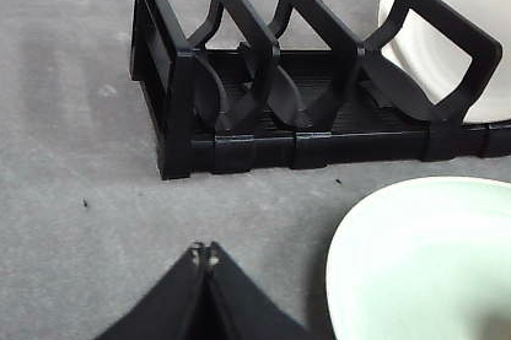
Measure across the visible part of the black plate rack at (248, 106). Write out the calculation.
Physical size ≈ 23.1 cm
Edge pixels: (130, 72), (500, 47)
Size in the image = √((500 − 130)² + (72 − 47)²) = 371 px
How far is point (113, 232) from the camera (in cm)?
27.1
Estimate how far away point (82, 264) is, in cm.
25.4
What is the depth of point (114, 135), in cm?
33.2
